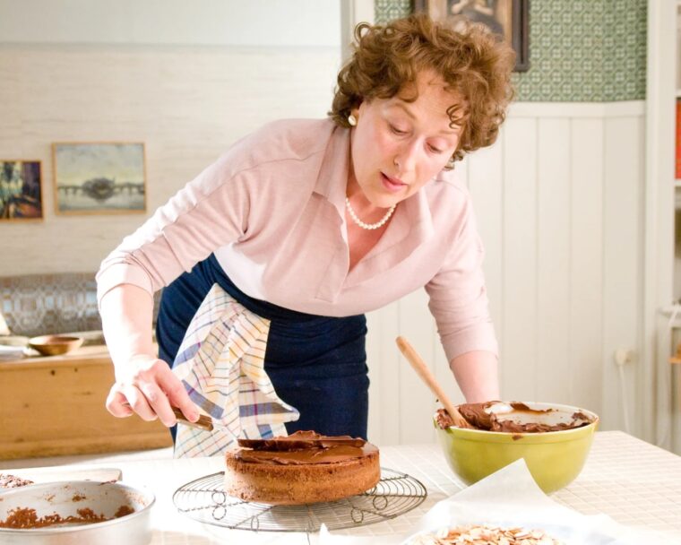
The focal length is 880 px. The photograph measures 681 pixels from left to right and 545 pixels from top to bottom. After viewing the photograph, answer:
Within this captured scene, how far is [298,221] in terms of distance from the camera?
5.37 ft

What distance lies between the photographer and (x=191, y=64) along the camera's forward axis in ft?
21.4

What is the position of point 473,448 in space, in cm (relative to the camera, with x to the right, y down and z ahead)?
(20, 26, 131)

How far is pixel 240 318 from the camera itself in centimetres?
181

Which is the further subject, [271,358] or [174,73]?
[174,73]

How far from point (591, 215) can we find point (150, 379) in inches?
98.9

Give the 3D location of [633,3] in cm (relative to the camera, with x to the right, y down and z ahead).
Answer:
(108, -99, 324)

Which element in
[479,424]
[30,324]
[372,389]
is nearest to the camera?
[479,424]

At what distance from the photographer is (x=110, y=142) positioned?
6441 mm

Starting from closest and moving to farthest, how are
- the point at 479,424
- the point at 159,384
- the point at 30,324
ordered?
1. the point at 159,384
2. the point at 479,424
3. the point at 30,324

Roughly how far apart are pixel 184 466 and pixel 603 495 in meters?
0.69

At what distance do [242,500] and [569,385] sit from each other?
2378mm

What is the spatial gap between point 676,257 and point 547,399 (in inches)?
29.2

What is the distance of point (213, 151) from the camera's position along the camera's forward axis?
21.8 feet

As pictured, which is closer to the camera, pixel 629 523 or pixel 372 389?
pixel 629 523

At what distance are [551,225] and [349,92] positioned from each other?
187 centimetres

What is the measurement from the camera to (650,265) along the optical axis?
3.27 meters

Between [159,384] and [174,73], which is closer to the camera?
[159,384]

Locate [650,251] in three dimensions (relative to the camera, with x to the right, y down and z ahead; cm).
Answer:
(116, -8, 327)

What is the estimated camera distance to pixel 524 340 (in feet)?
11.0

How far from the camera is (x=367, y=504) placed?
1271mm

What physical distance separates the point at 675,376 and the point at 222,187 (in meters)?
2.37

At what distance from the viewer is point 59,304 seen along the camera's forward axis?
5973mm
